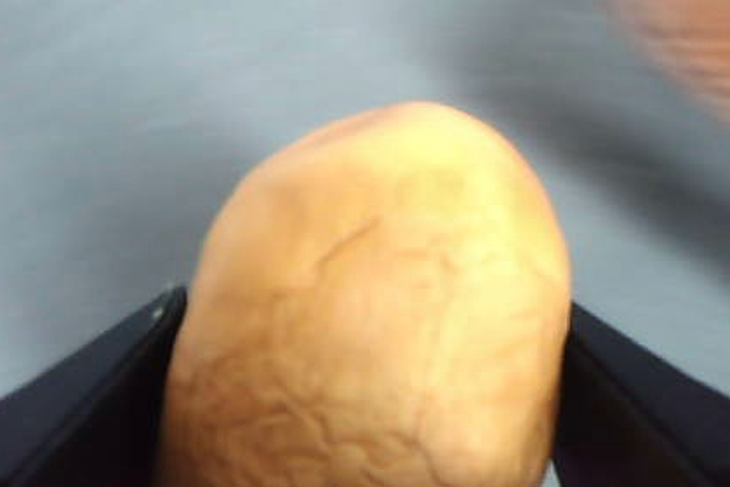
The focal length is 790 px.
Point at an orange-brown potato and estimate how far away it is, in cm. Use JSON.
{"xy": [364, 388], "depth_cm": 8.7}
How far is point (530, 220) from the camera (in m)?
0.101
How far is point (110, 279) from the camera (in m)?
0.418
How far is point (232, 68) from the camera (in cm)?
48.1
